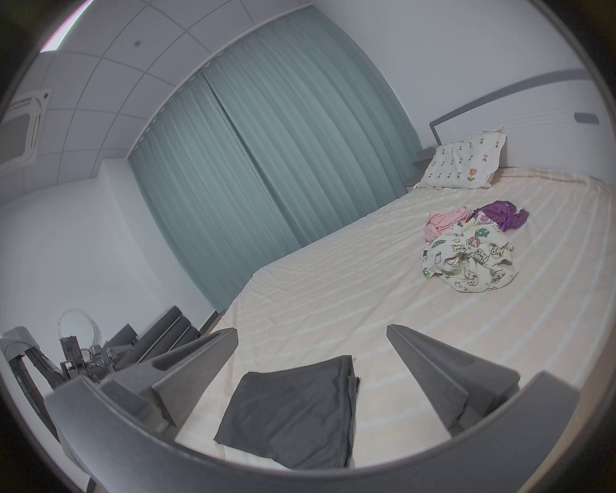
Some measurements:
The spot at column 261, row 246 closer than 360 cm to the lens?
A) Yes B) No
A)
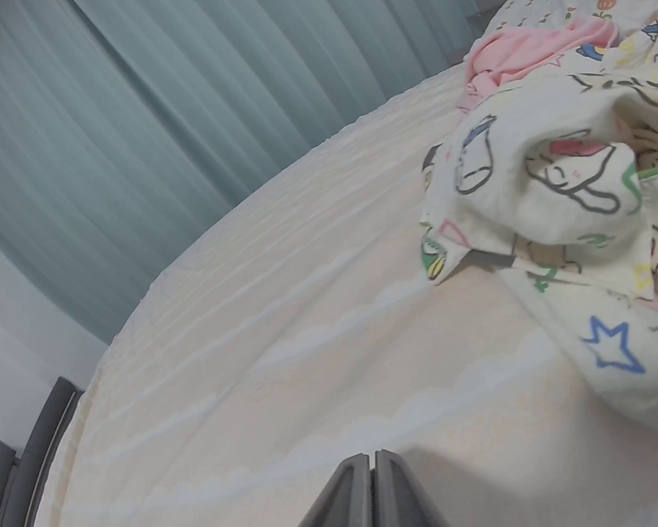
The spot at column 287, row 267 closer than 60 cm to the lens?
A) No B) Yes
B)
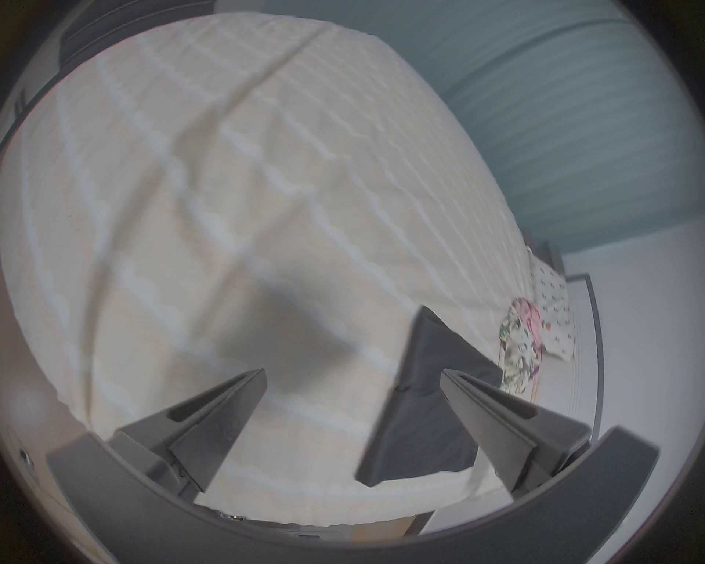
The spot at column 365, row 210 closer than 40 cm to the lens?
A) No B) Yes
B)
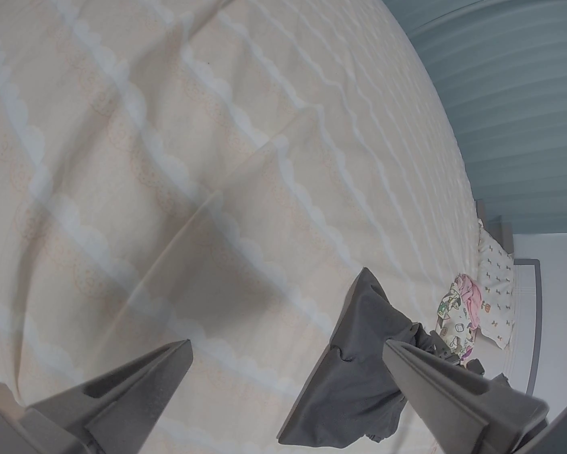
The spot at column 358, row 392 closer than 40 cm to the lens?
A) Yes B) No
A)
